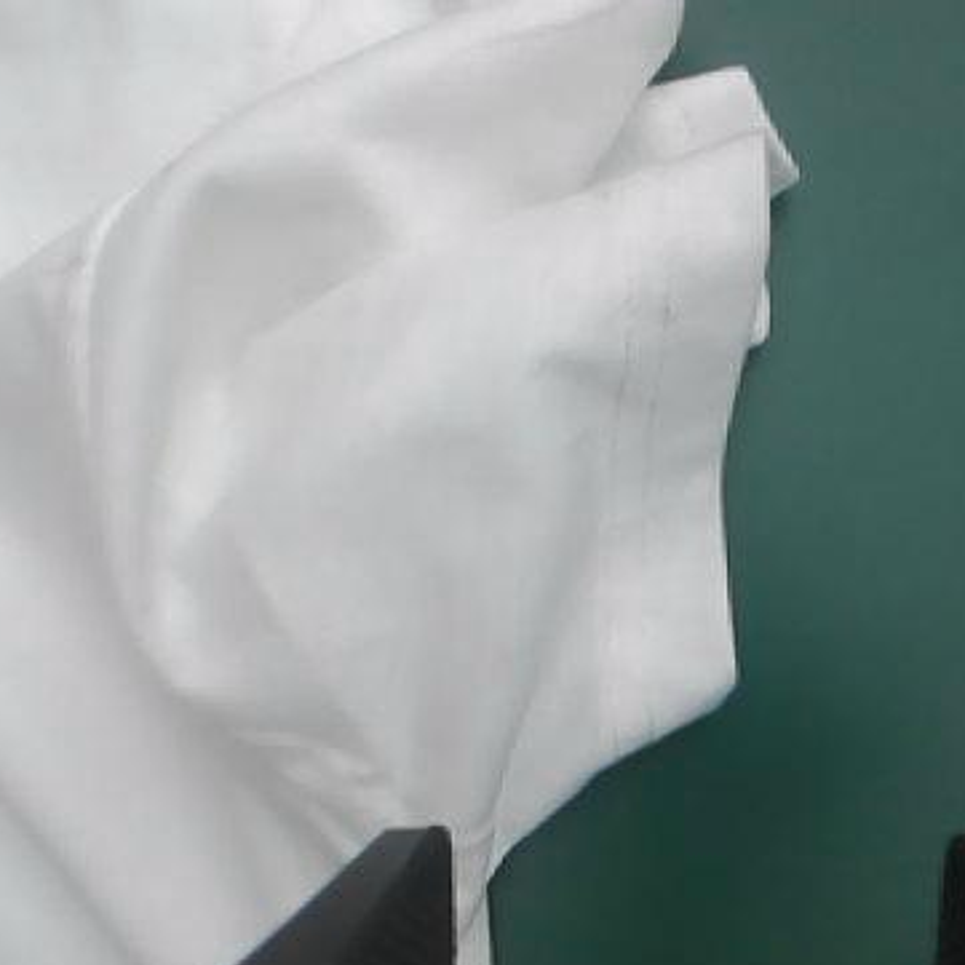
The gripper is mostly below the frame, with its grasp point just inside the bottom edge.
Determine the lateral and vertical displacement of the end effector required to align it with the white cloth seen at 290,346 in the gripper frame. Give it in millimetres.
Left by 70mm, up by 29mm
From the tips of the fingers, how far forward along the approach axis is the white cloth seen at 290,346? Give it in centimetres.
12.9cm
